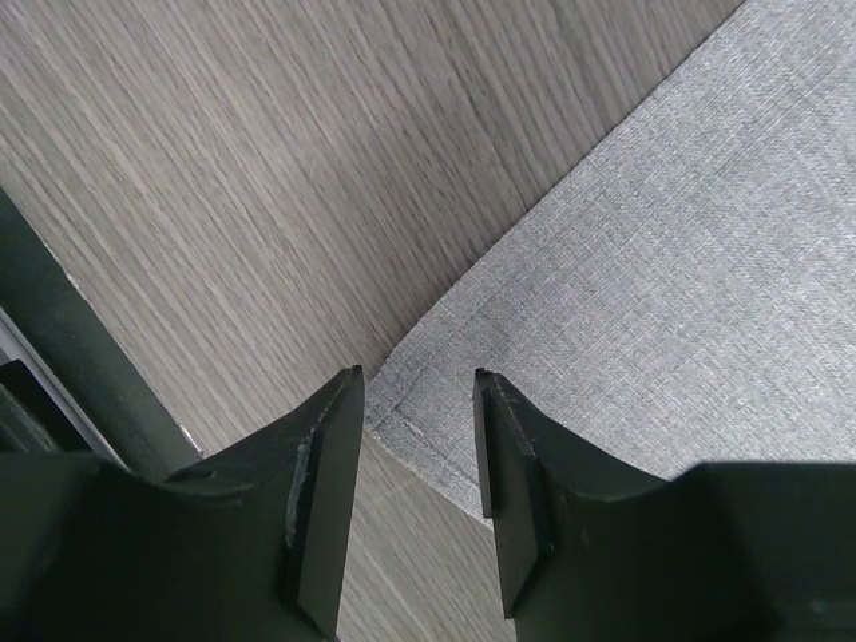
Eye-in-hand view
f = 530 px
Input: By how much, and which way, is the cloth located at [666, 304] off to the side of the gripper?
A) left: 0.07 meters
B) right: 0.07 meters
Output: B
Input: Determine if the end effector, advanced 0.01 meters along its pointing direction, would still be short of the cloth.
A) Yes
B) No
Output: A
